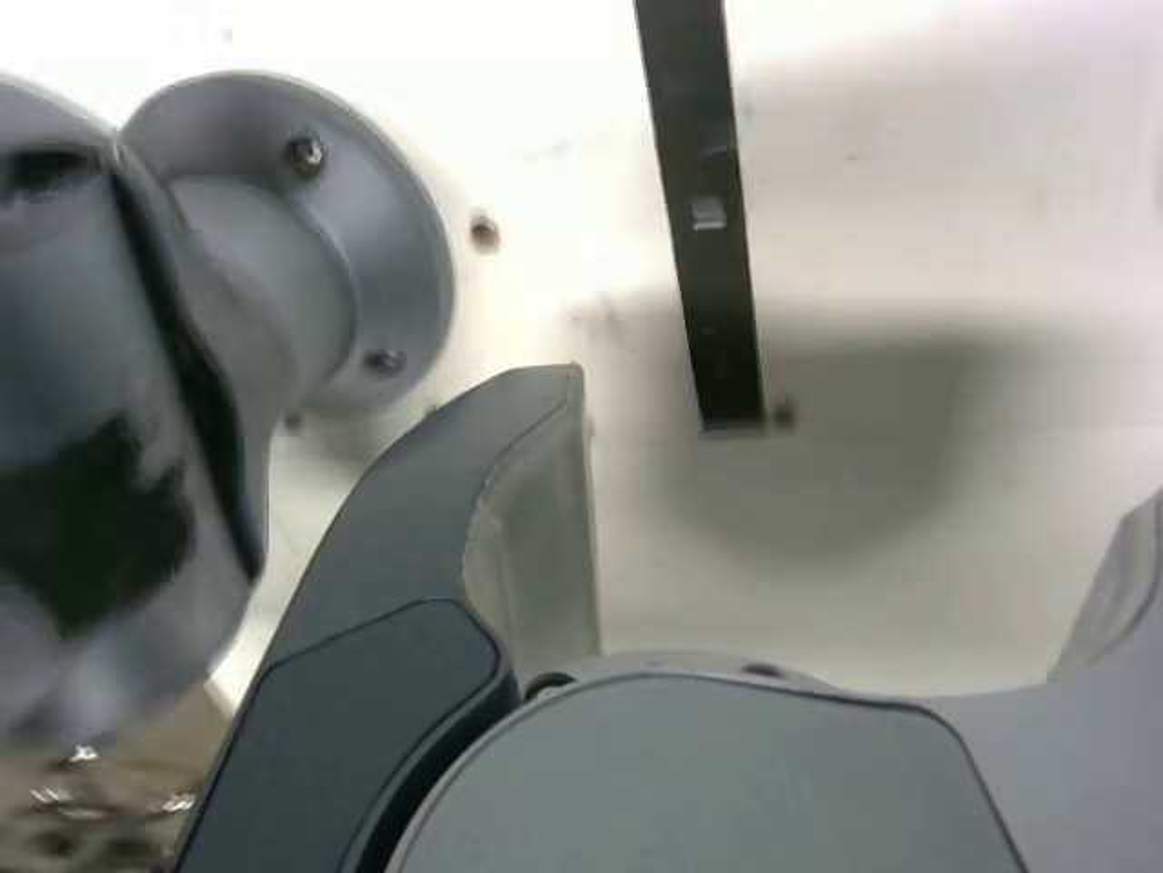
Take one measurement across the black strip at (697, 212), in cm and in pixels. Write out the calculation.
Real size: about 1.9 cm
Edge pixels: (669, 216), (743, 208)
Size in the image = sqrt((743 - 669)^2 + (216 - 208)^2) = 74 px
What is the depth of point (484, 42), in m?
0.17
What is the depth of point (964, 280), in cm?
18.1
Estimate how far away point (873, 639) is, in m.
0.26
